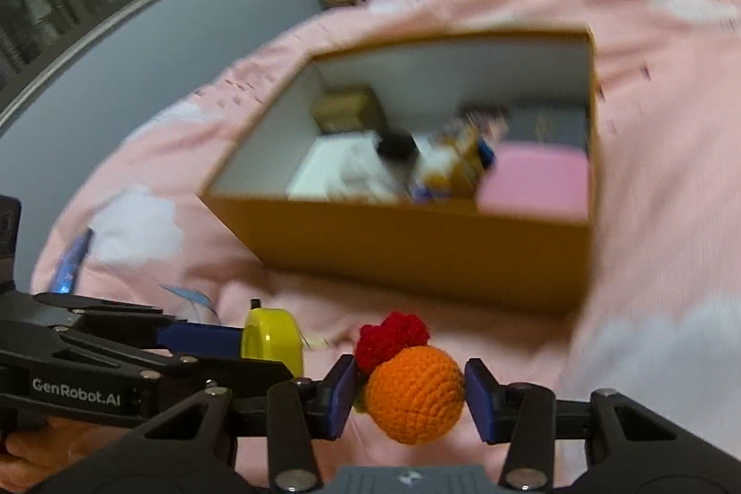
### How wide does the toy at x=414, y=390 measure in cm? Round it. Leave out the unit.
3

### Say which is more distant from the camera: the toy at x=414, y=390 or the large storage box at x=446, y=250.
large storage box

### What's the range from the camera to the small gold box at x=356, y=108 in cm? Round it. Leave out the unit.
37

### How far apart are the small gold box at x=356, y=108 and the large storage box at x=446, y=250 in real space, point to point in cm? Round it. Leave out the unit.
22

